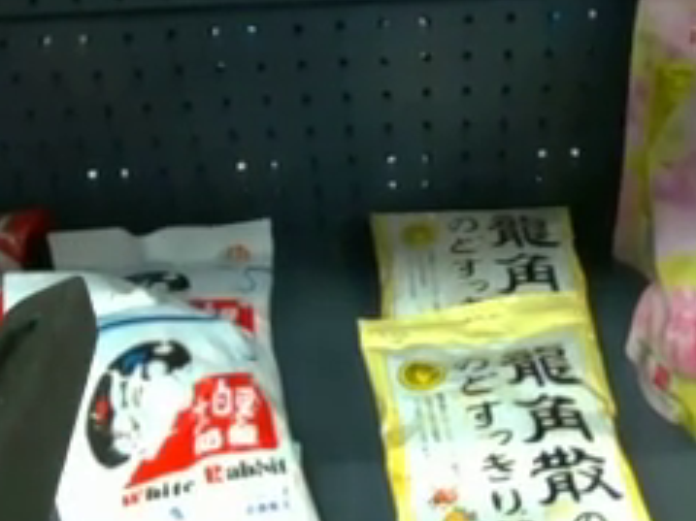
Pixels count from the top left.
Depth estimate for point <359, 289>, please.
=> 0.527m.
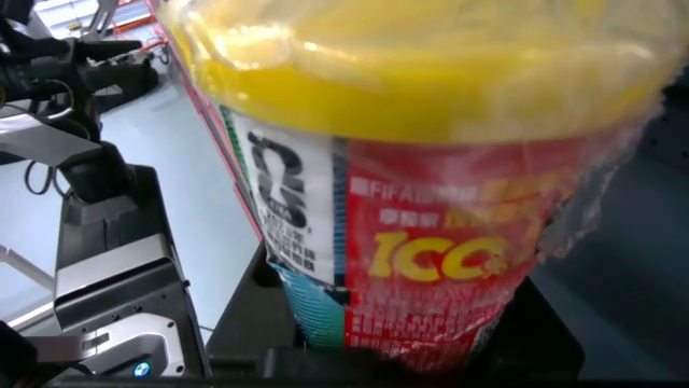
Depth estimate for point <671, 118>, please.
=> 0.261m.
